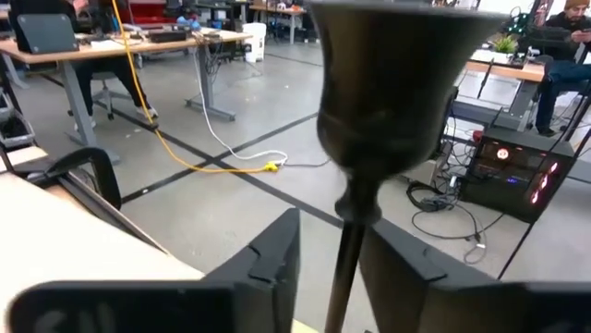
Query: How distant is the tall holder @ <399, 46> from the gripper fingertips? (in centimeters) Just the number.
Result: 7.0
